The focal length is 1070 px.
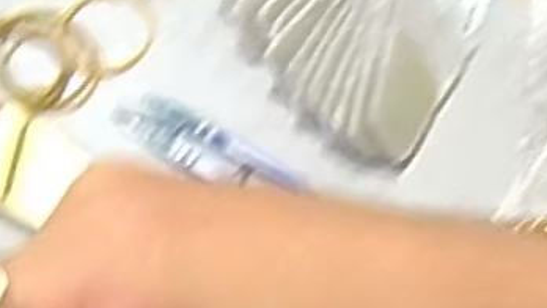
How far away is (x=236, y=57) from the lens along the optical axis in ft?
1.593

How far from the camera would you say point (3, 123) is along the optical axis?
0.454 meters

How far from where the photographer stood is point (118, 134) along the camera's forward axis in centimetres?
46.4

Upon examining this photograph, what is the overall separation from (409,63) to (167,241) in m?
0.297

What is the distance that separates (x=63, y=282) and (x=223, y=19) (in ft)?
1.051

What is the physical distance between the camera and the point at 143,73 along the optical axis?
48.0 centimetres

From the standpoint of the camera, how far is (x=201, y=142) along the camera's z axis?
1.524 ft

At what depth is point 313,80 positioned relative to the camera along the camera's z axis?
46.4 centimetres

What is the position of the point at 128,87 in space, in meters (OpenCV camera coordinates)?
(-0.065, -0.030, 0.476)

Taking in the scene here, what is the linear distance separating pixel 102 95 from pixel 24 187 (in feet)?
0.199

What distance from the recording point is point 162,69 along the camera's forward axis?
1.581 feet

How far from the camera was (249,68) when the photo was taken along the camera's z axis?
1.587ft

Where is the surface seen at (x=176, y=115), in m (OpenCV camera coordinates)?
(-0.043, -0.017, 0.471)

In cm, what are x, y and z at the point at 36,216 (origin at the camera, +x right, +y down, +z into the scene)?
(-9.7, 2.6, 43.3)

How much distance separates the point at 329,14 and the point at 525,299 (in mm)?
272

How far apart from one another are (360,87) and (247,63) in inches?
2.22

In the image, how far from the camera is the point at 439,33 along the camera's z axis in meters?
0.484

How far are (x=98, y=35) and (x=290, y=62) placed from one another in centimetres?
8.9
